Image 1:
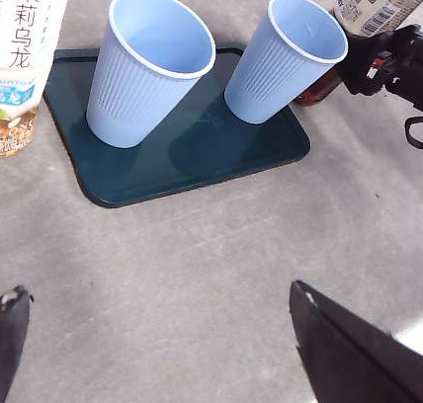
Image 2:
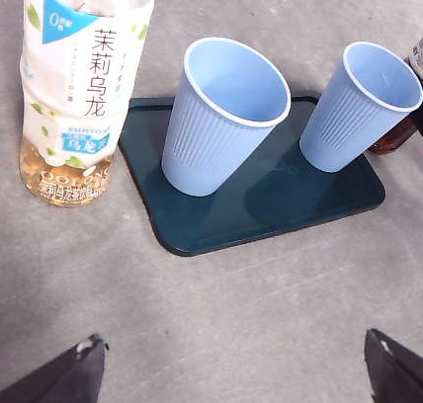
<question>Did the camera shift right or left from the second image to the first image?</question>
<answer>right</answer>
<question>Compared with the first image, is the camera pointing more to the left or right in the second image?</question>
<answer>left</answer>
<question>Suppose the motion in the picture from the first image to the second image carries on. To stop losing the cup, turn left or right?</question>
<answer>right</answer>
